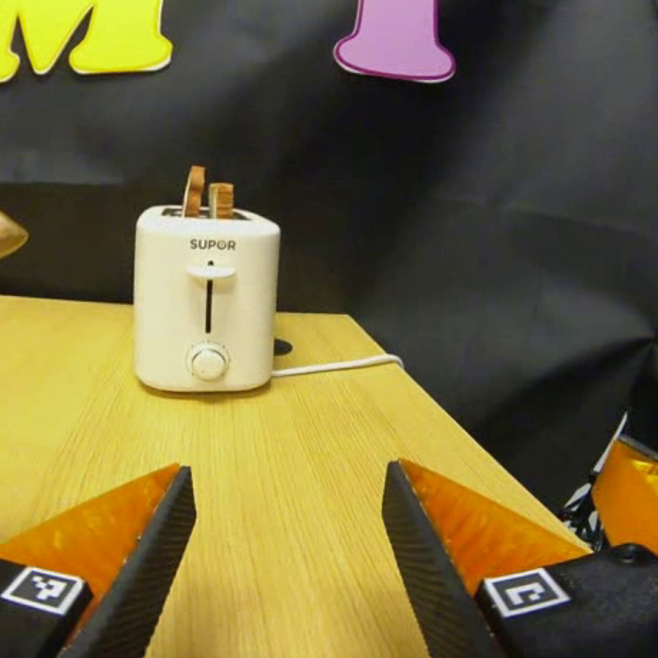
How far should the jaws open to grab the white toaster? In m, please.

0.116 meters

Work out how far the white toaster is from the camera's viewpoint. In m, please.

0.342 meters

